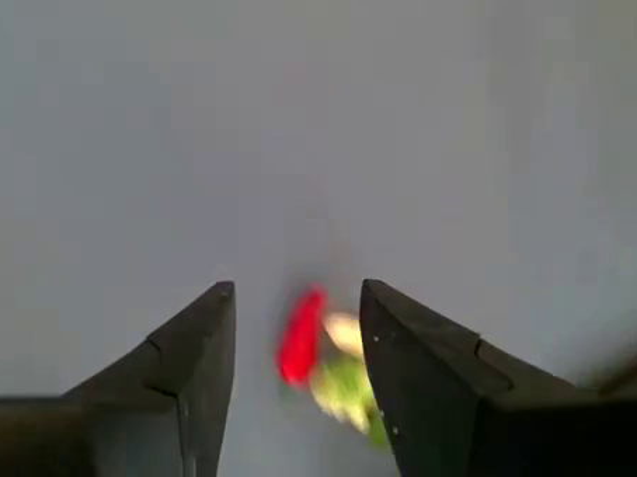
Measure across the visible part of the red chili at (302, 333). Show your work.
Real span ~ 4.9 cm
Opposite edges: (290, 385), (315, 286)
Span in pixels = sqrt((315 - 290)**2 + (385 - 286)**2) = 102 px
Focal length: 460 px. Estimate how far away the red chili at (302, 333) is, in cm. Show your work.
Distance = focal length * real span / span in pixels = 460 * 4.9 / 102 = 22.1 cm
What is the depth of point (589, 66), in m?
0.20
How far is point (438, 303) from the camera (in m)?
0.22
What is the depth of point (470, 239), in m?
0.21
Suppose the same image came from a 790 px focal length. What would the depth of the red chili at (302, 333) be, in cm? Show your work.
Distance = focal length * real span / span in pixels = 790 * 4.9 / 102 = 38.0 cm
